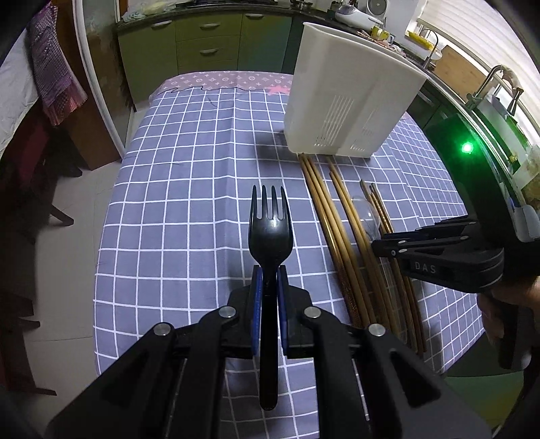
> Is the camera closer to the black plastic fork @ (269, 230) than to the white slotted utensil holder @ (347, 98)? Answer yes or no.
yes
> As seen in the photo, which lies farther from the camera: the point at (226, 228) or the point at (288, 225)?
I think the point at (226, 228).
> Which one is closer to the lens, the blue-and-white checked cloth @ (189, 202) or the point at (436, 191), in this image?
the blue-and-white checked cloth @ (189, 202)
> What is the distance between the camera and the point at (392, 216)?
Estimated at 238 mm.
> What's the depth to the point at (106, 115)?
I'd say 734 mm.
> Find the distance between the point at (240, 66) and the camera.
It's roughly 1345 mm from the lens.
